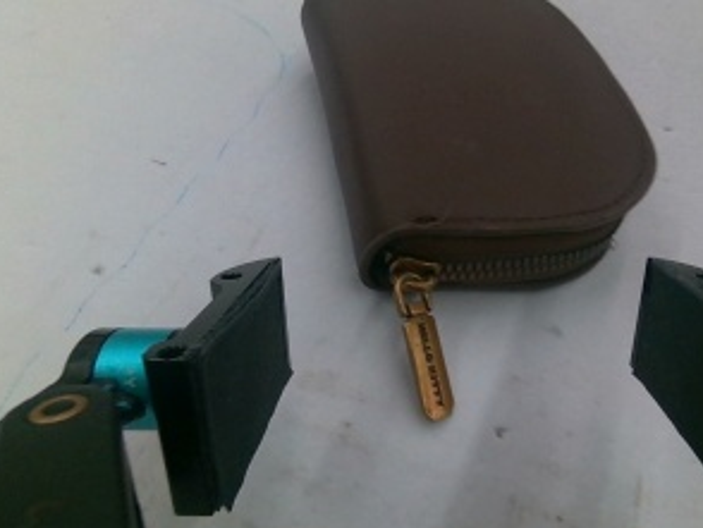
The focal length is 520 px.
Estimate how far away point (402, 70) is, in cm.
14.2
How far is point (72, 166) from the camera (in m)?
0.144
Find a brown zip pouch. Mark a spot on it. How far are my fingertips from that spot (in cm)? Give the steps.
Where the fingertips would meet: at (460, 321), depth ≈ 11.4 cm
Brown zip pouch: at (491, 144), depth ≈ 13.2 cm
Ahead = object depth − fingertip depth = 13.2 − 11.4 = 1.8 cm
Right of the fingertips ≈ 0.9 cm
Down from the fingertips ≈ -4.4 cm
Total distance = √(ahead² + right² + down²) = √(1.8² + 0.9² + (-4.4)²) = 4.8 cm
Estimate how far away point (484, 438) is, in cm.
12.0
